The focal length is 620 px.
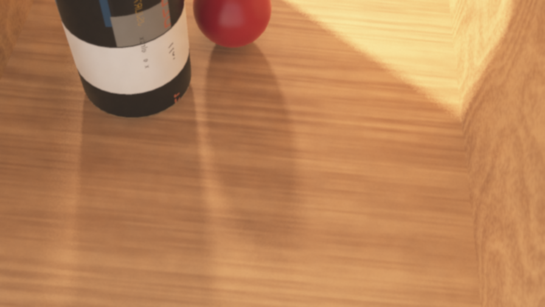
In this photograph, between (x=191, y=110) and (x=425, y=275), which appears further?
(x=191, y=110)

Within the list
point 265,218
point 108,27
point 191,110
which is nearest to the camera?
point 108,27

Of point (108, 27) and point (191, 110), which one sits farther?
point (191, 110)

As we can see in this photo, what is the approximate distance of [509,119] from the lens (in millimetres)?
241

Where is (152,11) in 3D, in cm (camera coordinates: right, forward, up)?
(-4.7, 24.2, 5.6)

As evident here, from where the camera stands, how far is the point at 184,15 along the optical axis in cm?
26.9

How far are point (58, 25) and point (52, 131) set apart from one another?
0.227 ft

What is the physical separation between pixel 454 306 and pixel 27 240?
179 mm

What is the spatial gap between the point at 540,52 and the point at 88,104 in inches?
7.94

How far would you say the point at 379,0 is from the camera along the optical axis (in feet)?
1.145

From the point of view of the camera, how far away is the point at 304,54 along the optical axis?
0.324 meters

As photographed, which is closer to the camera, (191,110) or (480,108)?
(480,108)

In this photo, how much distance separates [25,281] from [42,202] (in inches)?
1.42

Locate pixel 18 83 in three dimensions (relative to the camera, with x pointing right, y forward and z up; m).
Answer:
(-0.125, 0.305, 0.035)

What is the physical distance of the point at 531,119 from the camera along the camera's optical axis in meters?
0.219

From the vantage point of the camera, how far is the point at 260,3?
0.298 meters

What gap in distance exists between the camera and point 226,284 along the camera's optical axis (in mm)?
252

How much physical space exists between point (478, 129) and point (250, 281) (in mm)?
122

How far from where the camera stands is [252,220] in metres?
0.269

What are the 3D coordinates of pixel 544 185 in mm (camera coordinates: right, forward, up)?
(90, 204, -11)

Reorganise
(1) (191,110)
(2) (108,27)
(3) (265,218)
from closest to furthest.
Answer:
(2) (108,27), (3) (265,218), (1) (191,110)

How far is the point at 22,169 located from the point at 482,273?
0.205m

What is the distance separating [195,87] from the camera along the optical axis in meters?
0.308
